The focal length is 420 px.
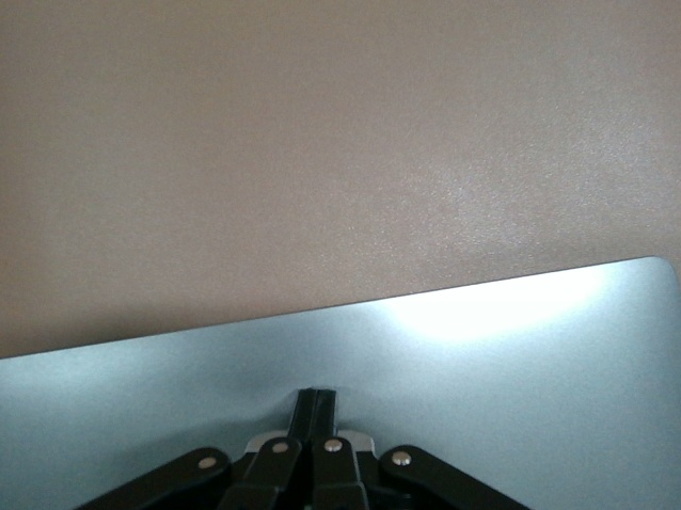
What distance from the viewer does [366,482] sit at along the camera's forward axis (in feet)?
0.351

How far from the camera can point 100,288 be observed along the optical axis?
17.0 cm

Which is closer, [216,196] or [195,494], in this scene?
[195,494]

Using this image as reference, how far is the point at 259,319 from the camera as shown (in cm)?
16.6

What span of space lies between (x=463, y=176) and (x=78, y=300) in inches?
6.70

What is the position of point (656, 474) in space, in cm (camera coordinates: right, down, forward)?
(13.0, 9.0, 16.7)

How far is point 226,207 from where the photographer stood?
0.573ft

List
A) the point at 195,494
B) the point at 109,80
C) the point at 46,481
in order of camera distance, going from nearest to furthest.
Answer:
the point at 195,494
the point at 46,481
the point at 109,80

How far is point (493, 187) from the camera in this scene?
0.179 meters

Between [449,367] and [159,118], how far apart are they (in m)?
0.160

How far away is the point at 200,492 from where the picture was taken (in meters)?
0.103

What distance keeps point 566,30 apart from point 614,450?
183mm

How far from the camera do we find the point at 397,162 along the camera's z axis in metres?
0.179

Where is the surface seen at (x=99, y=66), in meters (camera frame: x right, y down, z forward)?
(-0.103, -0.081, 0.177)

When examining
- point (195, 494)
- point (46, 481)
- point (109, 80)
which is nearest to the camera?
point (195, 494)

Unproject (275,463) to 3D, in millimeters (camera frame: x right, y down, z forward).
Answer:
(-17, 56, 110)

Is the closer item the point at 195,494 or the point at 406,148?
the point at 195,494

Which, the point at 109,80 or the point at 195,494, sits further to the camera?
the point at 109,80

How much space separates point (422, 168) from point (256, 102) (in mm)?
77

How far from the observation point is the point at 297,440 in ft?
0.401

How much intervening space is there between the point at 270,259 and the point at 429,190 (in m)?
0.074

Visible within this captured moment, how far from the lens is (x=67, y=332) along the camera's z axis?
0.554 feet

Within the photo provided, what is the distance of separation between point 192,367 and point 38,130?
11.9 centimetres
